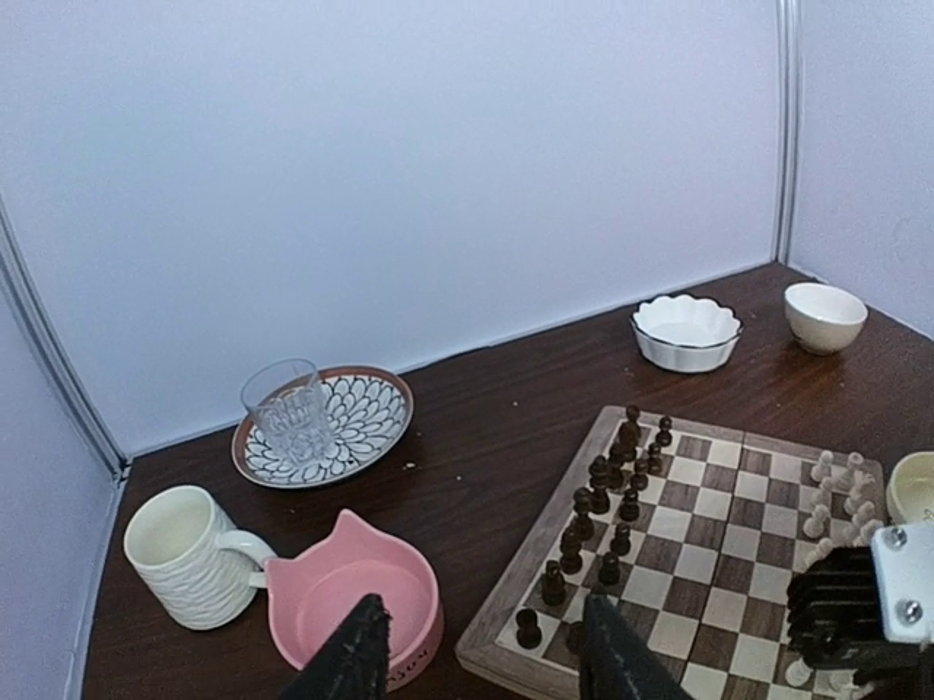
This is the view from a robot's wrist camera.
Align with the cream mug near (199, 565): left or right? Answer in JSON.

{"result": "left"}

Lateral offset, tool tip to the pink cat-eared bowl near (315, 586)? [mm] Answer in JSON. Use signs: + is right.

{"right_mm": -135}

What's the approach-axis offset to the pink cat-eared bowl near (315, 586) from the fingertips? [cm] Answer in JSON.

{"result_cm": 18.5}

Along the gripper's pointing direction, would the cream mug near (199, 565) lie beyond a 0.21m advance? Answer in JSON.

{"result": false}

